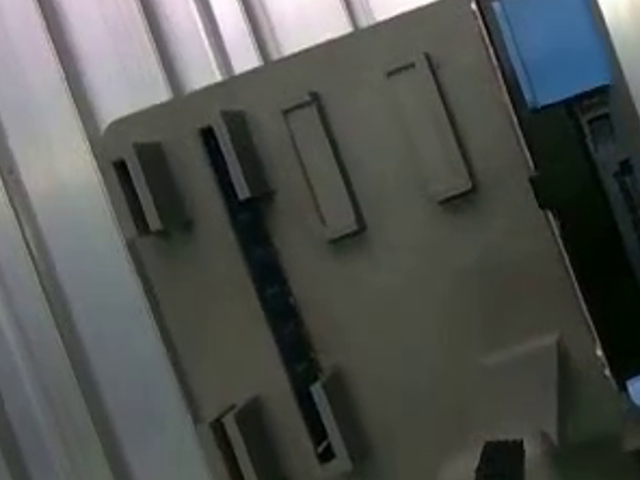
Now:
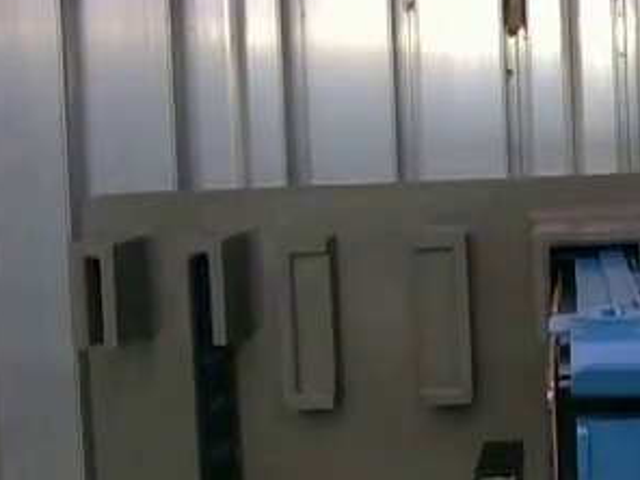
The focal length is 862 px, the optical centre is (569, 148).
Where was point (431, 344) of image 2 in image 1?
[423, 153]
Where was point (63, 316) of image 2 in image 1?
[112, 238]
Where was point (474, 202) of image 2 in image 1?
[423, 26]
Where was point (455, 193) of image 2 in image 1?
[404, 24]
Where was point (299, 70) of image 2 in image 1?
out of view
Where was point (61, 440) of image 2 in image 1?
[143, 342]
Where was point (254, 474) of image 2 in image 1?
[311, 315]
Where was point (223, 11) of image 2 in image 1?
out of view
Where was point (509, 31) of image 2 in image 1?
out of view
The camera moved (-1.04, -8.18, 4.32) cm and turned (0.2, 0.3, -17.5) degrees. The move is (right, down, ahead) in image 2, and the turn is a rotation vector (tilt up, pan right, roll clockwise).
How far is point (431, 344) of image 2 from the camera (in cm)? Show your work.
Match in image 1: (423, 153)
Lens distortion: small
Corrected for the turn = (423, 153) rotated by (-0.2, -0.3, 17.5) degrees = (423, 111)
Disparity in y = 111 - 344 = -233 px
Pixels from centre = 111 - 148 = -37 px
Depth = (focal length * move down - pixels from centre * move ahead) / disparity = (862 * (-8.18) - (-37) * 4.32) / (-233) = (-7051.16 - (-159.84)) / (-233) = -6891.32 / (-233) = 29.6 cm
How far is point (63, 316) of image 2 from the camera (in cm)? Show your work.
Match in image 1: (112, 238)
Lens distortion: too large to triangulate
Estimated depth ~ 31.0 cm
